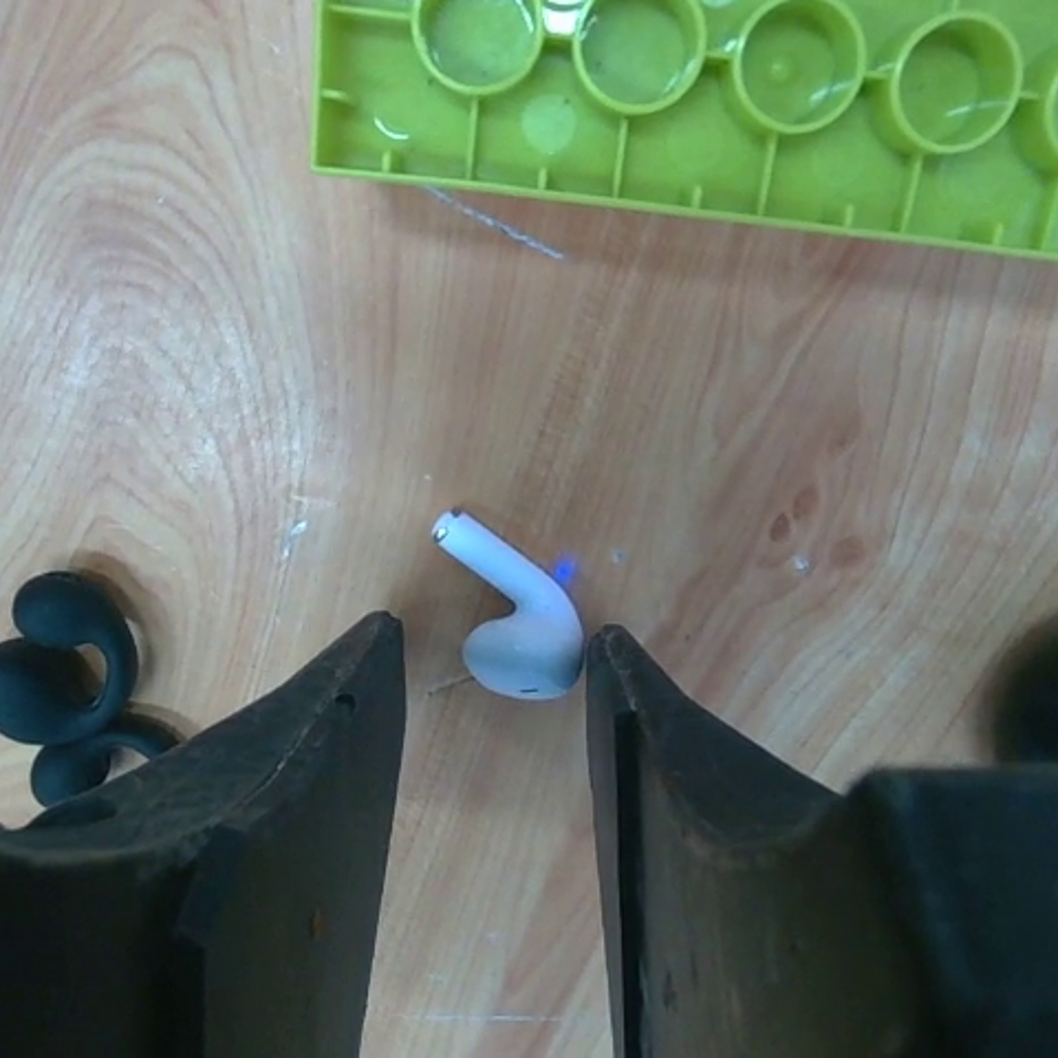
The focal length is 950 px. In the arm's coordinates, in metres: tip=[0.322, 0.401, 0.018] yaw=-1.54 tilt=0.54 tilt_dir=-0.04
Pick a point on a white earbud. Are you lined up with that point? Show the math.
White earbud: pixel (523, 651)
Going straight down, the gripper lands at: (492, 638)
Gap right in the picture ≈ 0.004 m
Gap up in the picture ≈ -0.001 m
Picture right, in the arm's axes = (cos(yaw), sin(yaw)) = (cos(-1.54), sin(-1.54)) = (0.031, -1.000)
Picture up, in the arm's axes = (-sin(yaw), cos(yaw)) = (1.000, 0.031)
Move = gap right * picture right + gap up * picture up = 0.004 * (0.031, -1.000) + (-0.001) * (1.000, 0.031) = (-0.001, -0.004) m
Target = tip + move = (0.322, 0.401) + (-0.001, -0.004) = (0.321, 0.397) m
Length of the move = sqrt((-0.001)^2 + (-0.004)^2) = 0.004 m
Lined up (within 0.02 m)? 0.004 < 0.02, so yes
